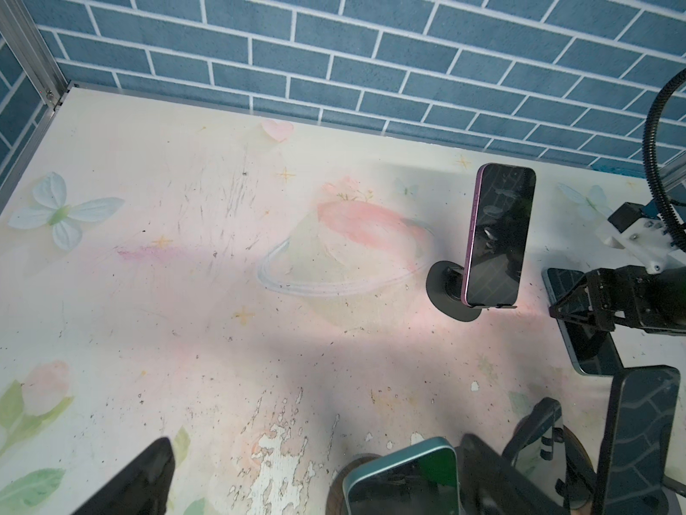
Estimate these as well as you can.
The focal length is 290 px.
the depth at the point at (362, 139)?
around 52.7 centimeters
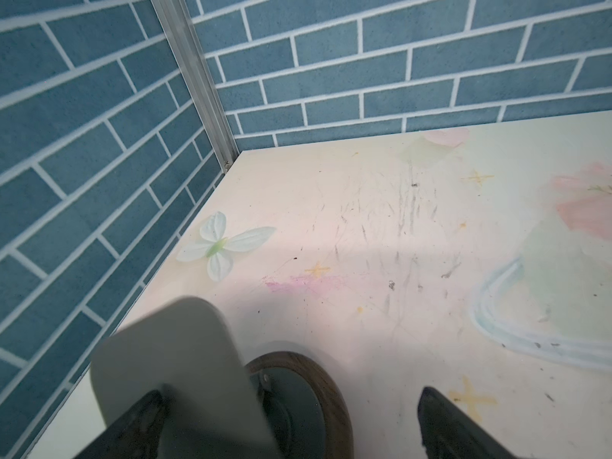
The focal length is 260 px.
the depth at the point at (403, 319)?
around 19.3 centimeters
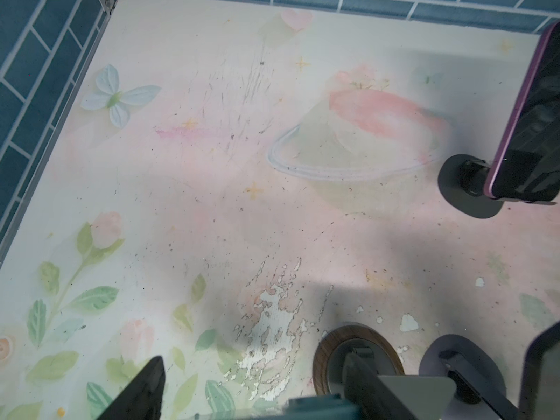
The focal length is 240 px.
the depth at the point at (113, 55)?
around 37.8 centimeters
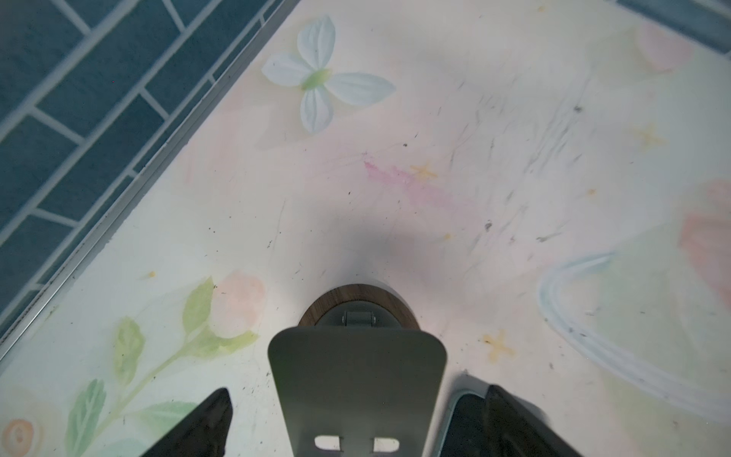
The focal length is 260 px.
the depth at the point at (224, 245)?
around 20.4 centimeters
